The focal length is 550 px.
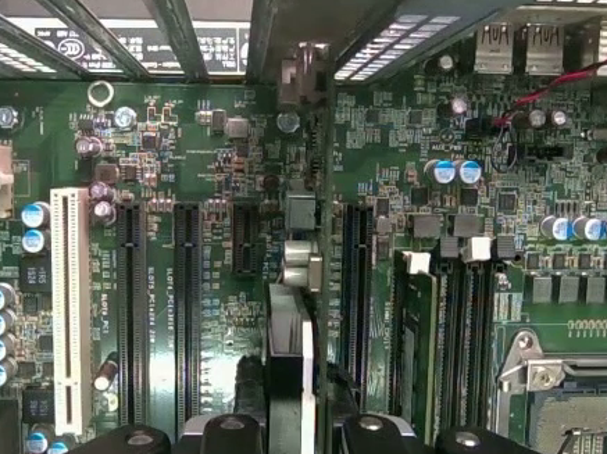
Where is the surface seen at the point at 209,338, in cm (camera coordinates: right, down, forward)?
(-3.5, 4.1, 20.2)

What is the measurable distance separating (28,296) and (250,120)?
0.103m

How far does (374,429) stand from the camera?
0.350 ft

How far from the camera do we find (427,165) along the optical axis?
0.205 m

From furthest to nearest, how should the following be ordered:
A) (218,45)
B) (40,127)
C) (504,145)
(504,145), (40,127), (218,45)

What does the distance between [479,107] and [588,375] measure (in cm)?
11.2

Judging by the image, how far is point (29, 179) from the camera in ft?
0.615

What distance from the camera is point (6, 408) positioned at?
0.187m

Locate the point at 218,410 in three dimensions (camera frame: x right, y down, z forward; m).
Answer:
(-0.032, 0.069, 0.205)

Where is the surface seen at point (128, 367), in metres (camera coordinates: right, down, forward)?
(-0.064, 0.052, 0.198)

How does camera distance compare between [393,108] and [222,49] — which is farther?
[393,108]

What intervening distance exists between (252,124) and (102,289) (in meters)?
0.081

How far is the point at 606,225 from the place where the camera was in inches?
8.46

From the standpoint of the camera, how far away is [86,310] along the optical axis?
191 mm

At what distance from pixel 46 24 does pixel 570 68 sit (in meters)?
0.170

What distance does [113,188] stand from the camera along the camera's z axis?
0.191 metres

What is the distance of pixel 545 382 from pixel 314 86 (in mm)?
147

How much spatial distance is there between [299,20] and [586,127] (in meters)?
0.147

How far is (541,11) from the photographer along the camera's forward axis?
6.71 inches

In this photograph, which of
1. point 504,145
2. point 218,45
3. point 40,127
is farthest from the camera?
point 504,145

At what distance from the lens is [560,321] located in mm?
218

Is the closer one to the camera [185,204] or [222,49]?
[222,49]

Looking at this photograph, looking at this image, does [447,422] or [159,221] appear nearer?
[159,221]
